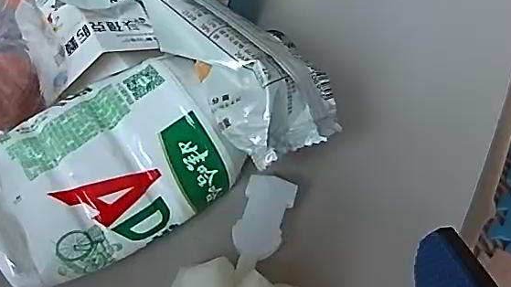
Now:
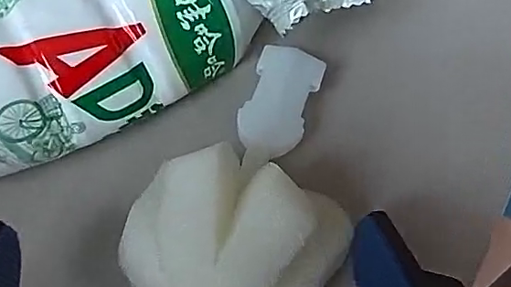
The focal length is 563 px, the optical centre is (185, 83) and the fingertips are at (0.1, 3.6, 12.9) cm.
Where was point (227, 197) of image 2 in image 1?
out of view
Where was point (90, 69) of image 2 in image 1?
[122, 205]
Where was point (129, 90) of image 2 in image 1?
[152, 218]
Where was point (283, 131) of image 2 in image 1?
[266, 240]
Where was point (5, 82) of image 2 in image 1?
[61, 218]
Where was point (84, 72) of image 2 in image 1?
[118, 208]
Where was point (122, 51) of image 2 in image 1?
[144, 190]
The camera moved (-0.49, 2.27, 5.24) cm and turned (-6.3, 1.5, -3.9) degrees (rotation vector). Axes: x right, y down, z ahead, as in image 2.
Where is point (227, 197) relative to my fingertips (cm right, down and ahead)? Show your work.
In image 1: out of view, so can't triangulate
Depth by eye ≈ 11.1 cm
Right of the camera = (x - centre x) × depth / focal length = (227 - 185) × 11.1 / 563 = 0.8 cm
Down from the camera = (y - centre y) × depth / focal length = (197 - 83) × 11.1 / 563 = 2.2 cm
Offset = (right, down, depth) - fingertips = (0.8, 2.2, 11.1) - (0.1, 3.6, 12.9) = (0.7, -1.4, -1.8) cm
Between the fingers? maybe
